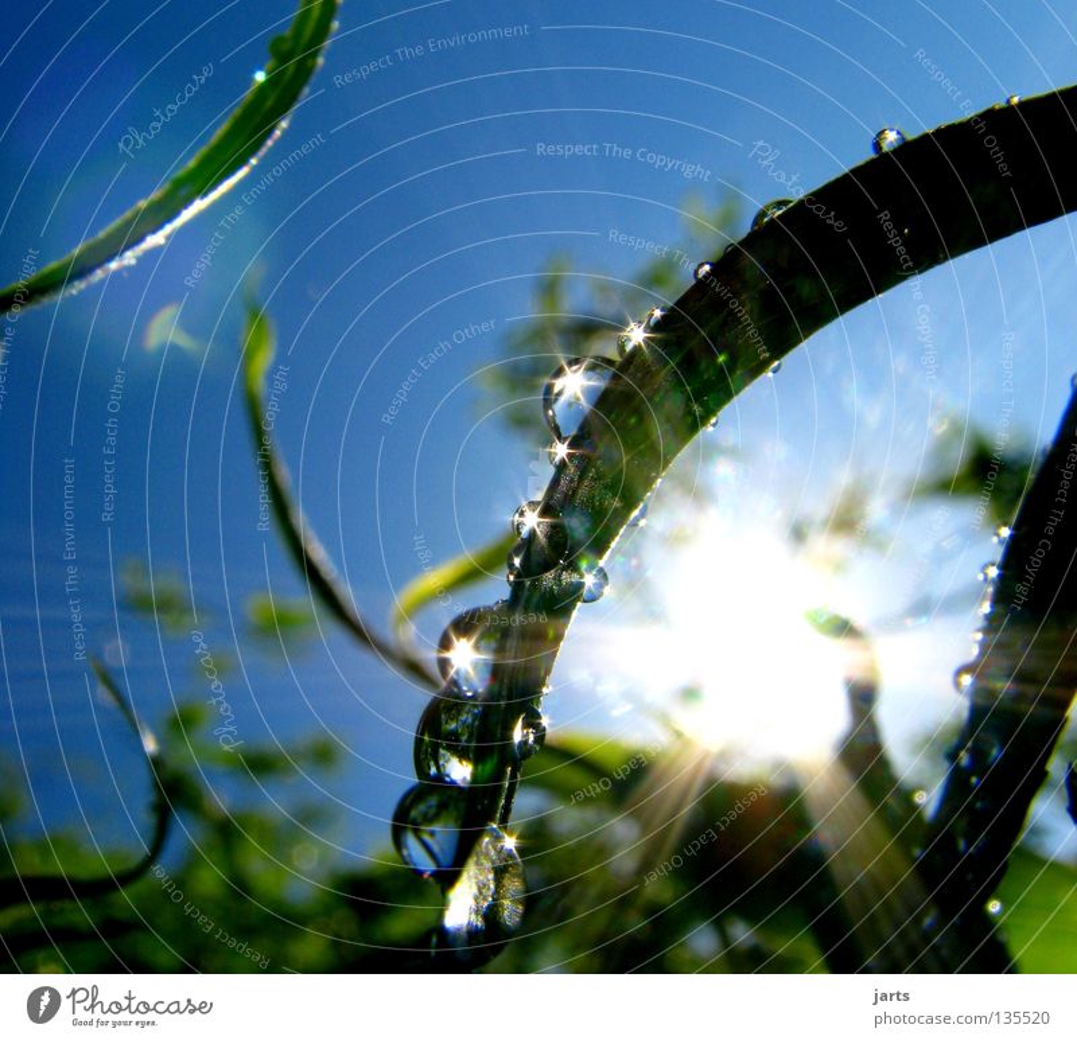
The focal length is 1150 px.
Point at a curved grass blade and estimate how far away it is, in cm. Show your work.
Location: (294, 513)
Endpoints: (248, 306), (431, 688)
Size in pixels = √((431 - 248)² + (688 - 306)²) = 424 px
Real size ≈ 1.9 cm
Depth = focal length · real size / size in pixels = 1150 · 1.9 / 424 = 5.2 cm
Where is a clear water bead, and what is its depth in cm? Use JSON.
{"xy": [485, 900], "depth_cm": 4.4}
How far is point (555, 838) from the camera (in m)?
0.06
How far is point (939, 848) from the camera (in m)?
0.04
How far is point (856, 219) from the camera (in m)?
0.04
